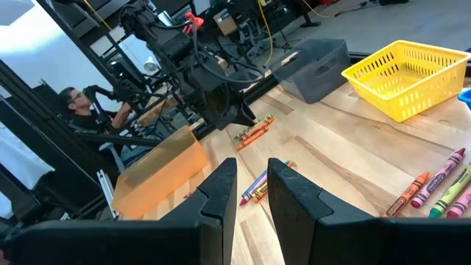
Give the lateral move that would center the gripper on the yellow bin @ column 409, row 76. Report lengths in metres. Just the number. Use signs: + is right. +0.290
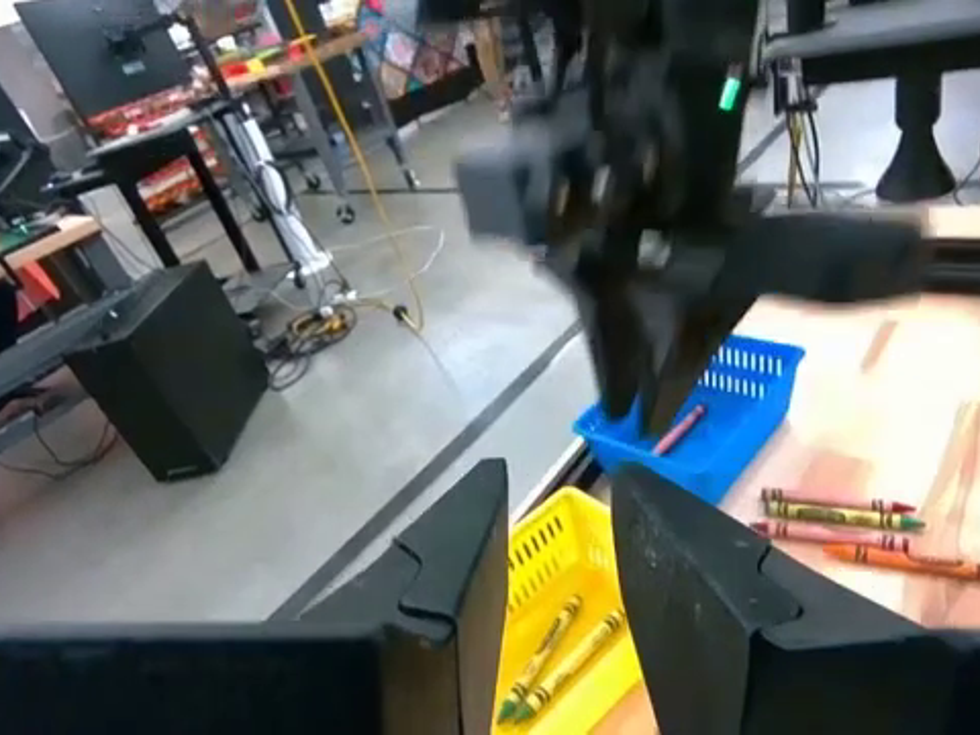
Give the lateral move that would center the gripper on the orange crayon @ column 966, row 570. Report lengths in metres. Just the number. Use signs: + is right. +0.253
